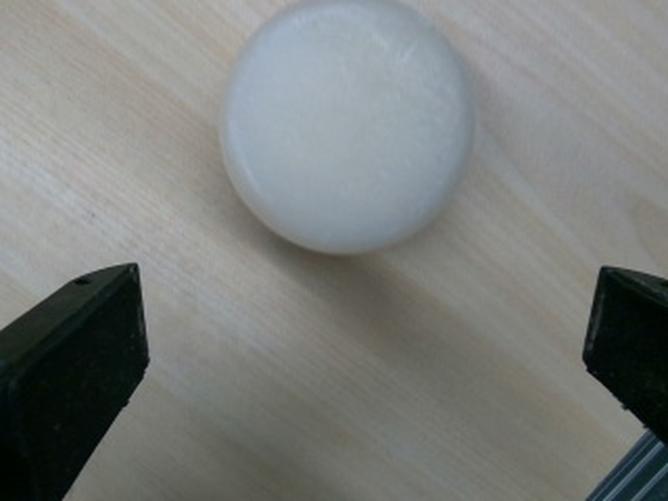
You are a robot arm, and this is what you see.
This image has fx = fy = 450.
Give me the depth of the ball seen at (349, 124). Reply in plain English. 0.109m from the camera.
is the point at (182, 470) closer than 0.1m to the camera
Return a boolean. false
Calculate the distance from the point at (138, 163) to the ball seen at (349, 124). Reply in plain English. Best guess: 0.076m.
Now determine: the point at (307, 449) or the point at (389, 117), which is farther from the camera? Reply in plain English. Farther: the point at (307, 449)
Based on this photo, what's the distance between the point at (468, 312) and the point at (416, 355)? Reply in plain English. 0.023m
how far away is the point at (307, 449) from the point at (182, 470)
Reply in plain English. Straight line: 0.045m.
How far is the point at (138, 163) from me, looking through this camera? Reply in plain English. I'd estimate 0.145m.
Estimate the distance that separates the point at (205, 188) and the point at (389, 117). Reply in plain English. 0.068m or so.
